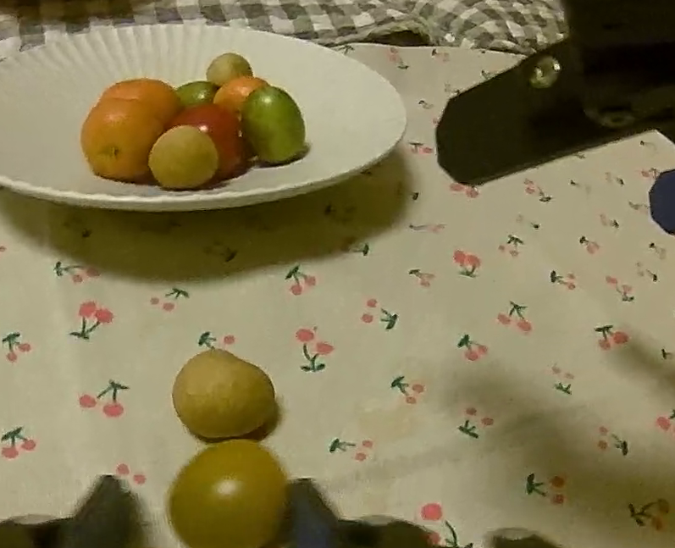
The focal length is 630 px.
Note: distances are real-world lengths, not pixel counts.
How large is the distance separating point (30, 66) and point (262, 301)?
0.198 meters

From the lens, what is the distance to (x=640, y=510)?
0.177 metres

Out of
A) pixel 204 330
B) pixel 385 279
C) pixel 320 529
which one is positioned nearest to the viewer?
pixel 320 529

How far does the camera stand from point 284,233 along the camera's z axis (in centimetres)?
25.7

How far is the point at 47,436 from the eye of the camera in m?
0.165

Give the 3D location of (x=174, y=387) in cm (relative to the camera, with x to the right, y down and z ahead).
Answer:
(-4.6, 3.2, 17.4)

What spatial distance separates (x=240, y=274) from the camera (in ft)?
0.773

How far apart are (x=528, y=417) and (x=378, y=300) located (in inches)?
2.77

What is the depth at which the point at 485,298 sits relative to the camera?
24.7 cm

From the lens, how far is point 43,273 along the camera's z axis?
0.724 ft

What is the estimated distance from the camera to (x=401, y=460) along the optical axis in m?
0.180

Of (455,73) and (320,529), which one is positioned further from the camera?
(455,73)

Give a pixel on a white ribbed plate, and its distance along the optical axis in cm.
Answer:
(327, 114), 31.2 cm

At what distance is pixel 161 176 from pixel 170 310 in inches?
2.35

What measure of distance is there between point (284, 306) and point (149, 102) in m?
0.122

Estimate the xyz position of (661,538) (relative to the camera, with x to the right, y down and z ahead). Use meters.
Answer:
(0.107, 0.078, 0.169)

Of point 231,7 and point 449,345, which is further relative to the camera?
point 231,7

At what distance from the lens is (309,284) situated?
0.236 m
